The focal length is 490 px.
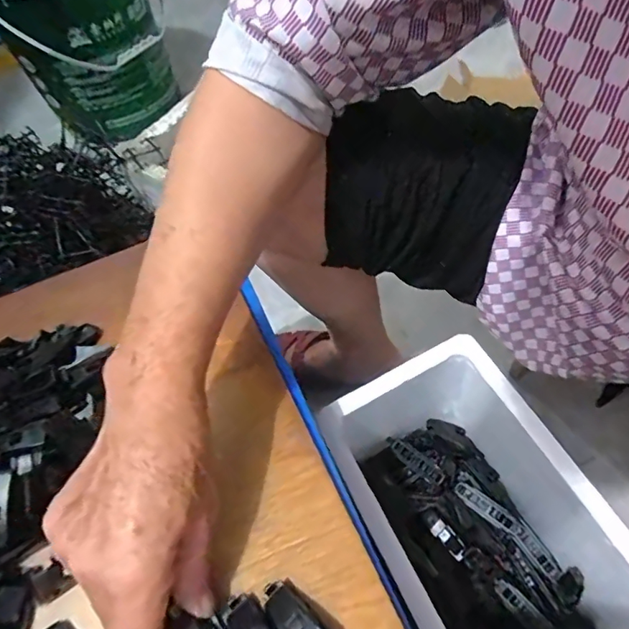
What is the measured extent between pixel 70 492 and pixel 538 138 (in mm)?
392

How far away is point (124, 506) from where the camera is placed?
0.838 feet

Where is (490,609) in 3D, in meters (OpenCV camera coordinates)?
(0.177, 0.293, 0.482)

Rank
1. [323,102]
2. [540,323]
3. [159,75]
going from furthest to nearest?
1. [159,75]
2. [540,323]
3. [323,102]

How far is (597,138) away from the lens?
0.628 feet

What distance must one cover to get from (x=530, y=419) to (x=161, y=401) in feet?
1.128

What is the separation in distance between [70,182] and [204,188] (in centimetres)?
62.9

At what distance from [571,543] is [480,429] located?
14.2 centimetres

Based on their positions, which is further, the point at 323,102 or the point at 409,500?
the point at 409,500

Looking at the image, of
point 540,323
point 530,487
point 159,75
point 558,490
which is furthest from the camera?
point 159,75

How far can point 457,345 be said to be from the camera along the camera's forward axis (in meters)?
0.484

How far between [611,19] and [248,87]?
18.3 centimetres

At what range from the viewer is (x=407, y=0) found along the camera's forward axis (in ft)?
0.749

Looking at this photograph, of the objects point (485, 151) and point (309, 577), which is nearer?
point (309, 577)

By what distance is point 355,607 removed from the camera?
11.62 inches

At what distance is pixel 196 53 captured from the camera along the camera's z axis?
3.719 ft

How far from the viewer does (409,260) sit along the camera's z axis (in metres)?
0.436

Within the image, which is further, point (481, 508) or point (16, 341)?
point (481, 508)

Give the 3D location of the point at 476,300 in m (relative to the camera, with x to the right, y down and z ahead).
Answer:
(0.150, -0.013, 0.433)

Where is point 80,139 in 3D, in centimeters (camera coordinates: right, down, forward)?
(-46.1, -35.4, 102.3)

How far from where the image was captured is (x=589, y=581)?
1.480 ft

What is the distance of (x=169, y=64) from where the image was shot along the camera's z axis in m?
1.033
